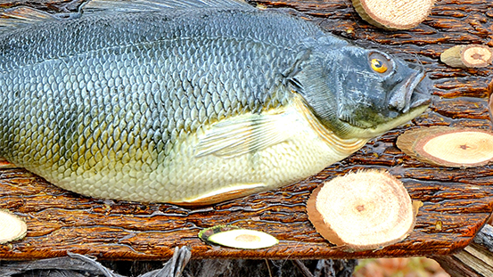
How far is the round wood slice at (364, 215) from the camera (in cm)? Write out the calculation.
Edges: (306, 205), (422, 205)
True size ≈ 8.4 cm
Apparent size = 422 - 306 = 116 px
Focal length ≈ 1470 px
Depth = focal length × true size / apparent size = 1470 × 8.4 / 116 = 106.4 cm
